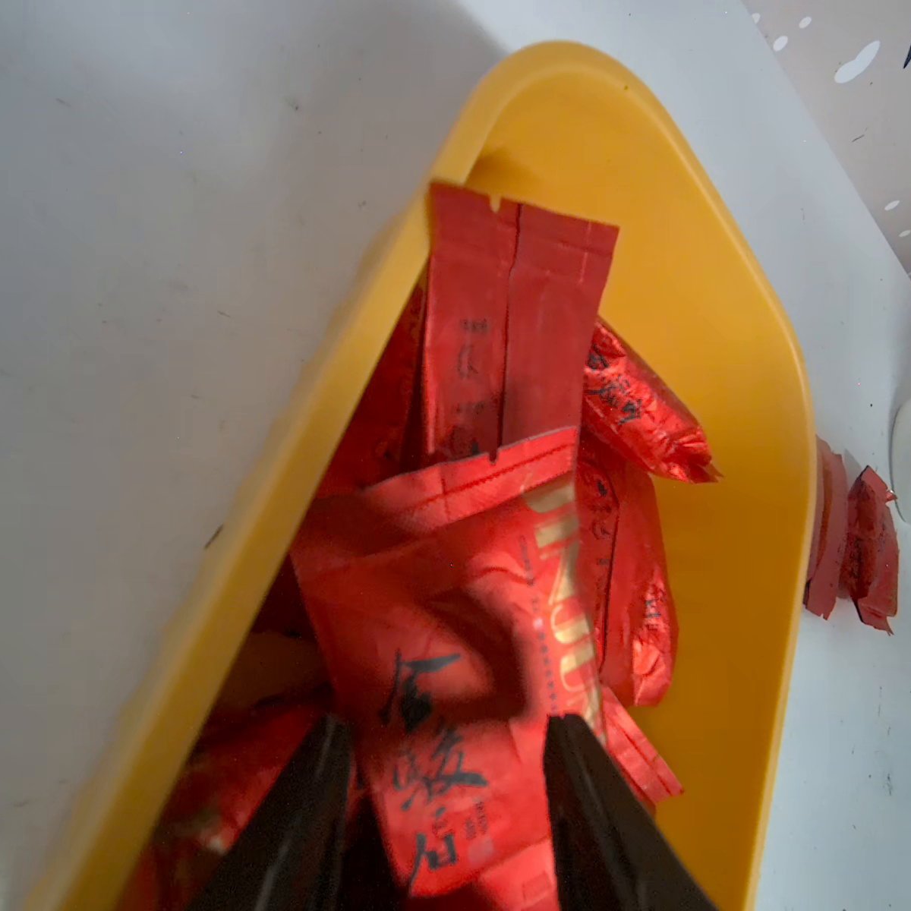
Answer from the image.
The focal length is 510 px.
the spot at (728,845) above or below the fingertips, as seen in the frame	below
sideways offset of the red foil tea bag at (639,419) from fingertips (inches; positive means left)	-2.0
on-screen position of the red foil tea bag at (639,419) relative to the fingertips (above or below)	above
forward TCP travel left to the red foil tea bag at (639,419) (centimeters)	6.4
